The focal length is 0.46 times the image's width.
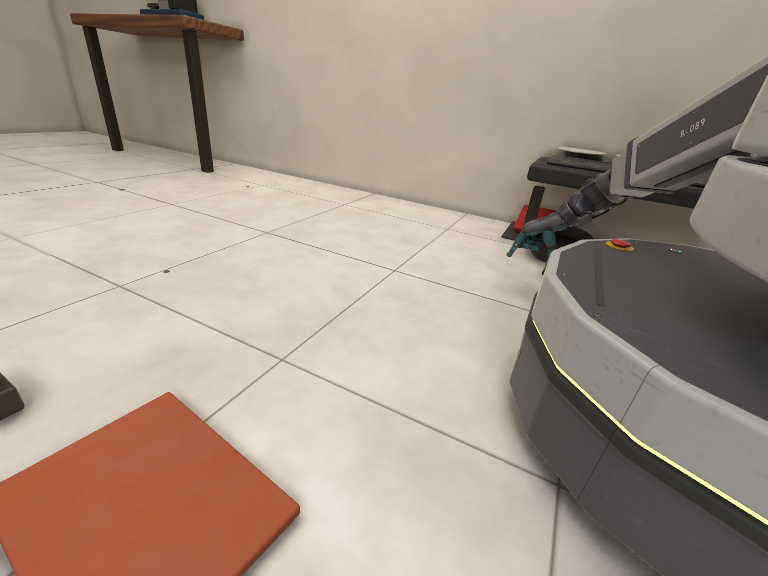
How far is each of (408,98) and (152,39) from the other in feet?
5.705

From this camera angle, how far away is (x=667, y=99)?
1.274 metres

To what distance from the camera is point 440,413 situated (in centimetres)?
61.7

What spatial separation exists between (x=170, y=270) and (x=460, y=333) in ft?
2.537

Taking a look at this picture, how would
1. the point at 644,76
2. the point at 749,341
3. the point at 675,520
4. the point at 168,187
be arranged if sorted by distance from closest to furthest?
the point at 675,520, the point at 749,341, the point at 644,76, the point at 168,187

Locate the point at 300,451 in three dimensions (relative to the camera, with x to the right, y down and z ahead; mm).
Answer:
(-121, 236, 529)

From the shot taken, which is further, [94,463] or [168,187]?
[168,187]

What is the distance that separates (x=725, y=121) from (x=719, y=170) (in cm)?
11.0

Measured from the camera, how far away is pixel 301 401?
2.010 ft

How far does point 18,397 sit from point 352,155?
165.6 cm

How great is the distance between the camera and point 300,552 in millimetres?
414

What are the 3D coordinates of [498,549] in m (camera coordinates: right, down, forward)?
(0.136, 0.311, 0.436)

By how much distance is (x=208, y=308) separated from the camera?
834 mm

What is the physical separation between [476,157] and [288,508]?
155.6 cm

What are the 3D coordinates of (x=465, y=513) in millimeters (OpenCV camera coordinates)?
(105, 290, 470)

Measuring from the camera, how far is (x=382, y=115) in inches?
69.07

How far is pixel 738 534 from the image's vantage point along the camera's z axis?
0.333m

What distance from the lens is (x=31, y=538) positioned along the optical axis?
1.269 feet

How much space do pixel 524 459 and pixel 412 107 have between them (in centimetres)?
156.6

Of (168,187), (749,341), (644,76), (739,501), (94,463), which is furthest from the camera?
(168,187)

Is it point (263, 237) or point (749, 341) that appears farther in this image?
point (263, 237)

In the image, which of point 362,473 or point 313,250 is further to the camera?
point 313,250

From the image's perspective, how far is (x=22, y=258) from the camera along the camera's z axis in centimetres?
96.2
